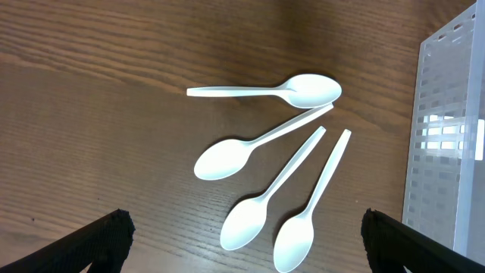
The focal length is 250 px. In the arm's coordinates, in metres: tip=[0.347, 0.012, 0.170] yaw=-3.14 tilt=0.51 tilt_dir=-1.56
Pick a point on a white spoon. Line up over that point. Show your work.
White spoon: at (311, 90)
Going straight down, the gripper lands at: (243, 176)
Gap right in the image ≈ 0.073 m
Gap up in the image ≈ 0.096 m
Image right, in the arm's axes = (cos(yaw), sin(yaw)) = (cos(-3.14), sin(-3.14)) = (-1.000, -0.002)
Image up, in the arm's axes = (-sin(yaw), cos(yaw)) = (0.002, -1.000)
Move = gap right · image right + gap up · image up = 0.073 · (-1.000, -0.002) + 0.096 · (0.002, -1.000) = (-0.073, -0.096) m
Goal = tip + move = (0.347, 0.012) + (-0.073, -0.096) = (0.274, -0.084) m
Length of the move = √((-0.073)² + (-0.096)²) = 0.121 m
Lined up before moving (within 0.02 m)? 0.121 ≥ 0.02, so no
